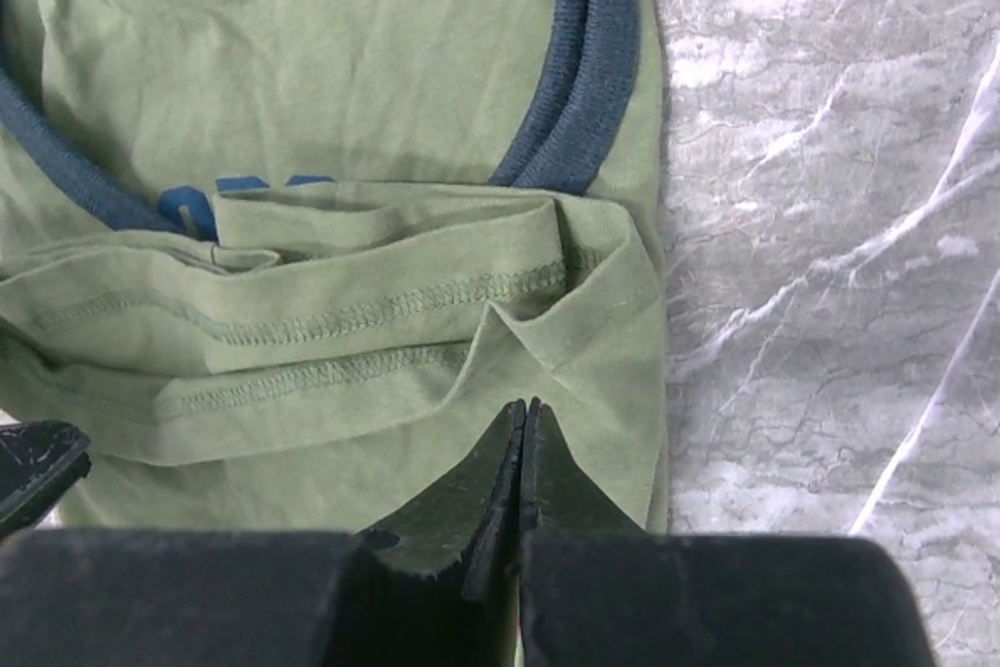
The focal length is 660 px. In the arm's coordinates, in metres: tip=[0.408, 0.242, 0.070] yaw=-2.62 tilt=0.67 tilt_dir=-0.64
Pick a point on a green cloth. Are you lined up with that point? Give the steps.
Green cloth: pixel (289, 373)
Going straight down, the gripper lands at: (560, 385)
Offset right in the image ≈ -0.078 m
Offset up in the image ≈ -0.001 m
Image right, in the arm's axes = (cos(yaw), sin(yaw)) = (cos(-2.62), sin(-2.62)) = (-0.867, -0.498)
Image up, in the arm's axes = (-sin(yaw), cos(yaw)) = (0.498, -0.867)
Move = offset right × image right + offset up × image up = -0.078 × (-0.867, -0.498) + (-0.001) × (0.498, -0.867) = (0.067, 0.040) m
Target = tip + move = (0.408, 0.242) + (0.067, 0.040) = (0.475, 0.282) m
Distance to move = √(0.067² + 0.040²) = 0.078 m
Lined up (within 0.02 m)? 0.078 ≥ 0.02, so no
